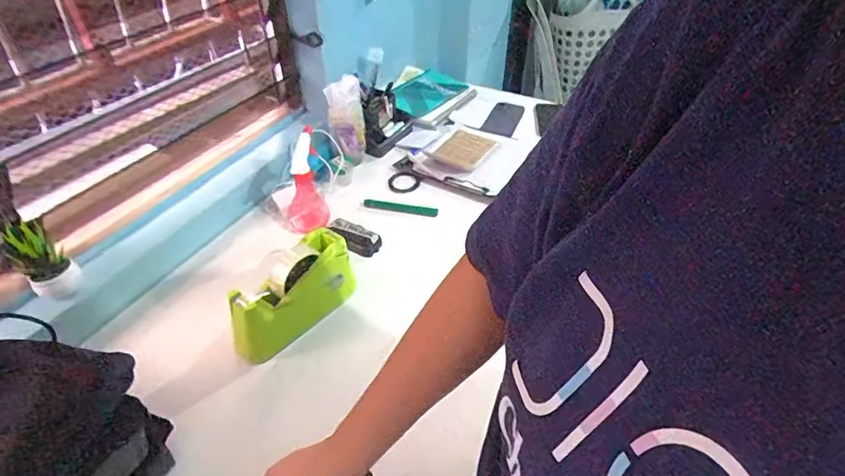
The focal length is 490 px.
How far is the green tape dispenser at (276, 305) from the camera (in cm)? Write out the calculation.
Edges: (233, 339), (349, 251)
Actual span ≈ 21.3 cm
Span in the image = √((349 − 233)² + (339 − 251)²) = 146 px
Depth = focal length × actual span / span in the image = 490 × 21.3 / 146 = 71.5 cm
